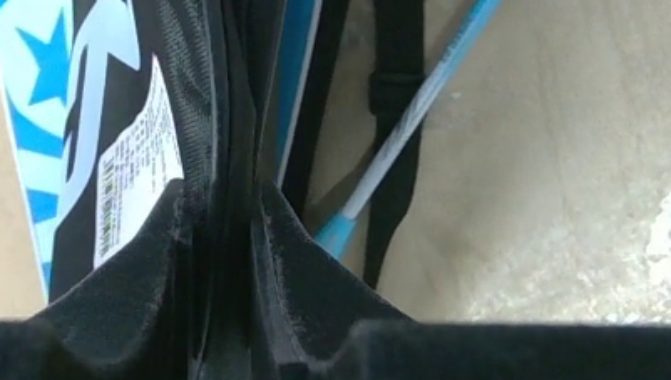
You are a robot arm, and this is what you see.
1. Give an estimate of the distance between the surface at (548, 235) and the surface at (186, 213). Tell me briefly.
That's roughly 21.0 centimetres.
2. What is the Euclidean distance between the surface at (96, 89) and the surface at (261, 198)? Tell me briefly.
~9.5 centimetres
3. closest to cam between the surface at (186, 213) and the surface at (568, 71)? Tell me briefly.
The surface at (186, 213) is nearer.
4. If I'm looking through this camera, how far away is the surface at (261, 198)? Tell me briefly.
12.6 centimetres or so.
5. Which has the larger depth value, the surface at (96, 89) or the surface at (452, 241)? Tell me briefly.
The surface at (452, 241) is the more distant one.
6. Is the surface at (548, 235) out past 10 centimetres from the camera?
Yes
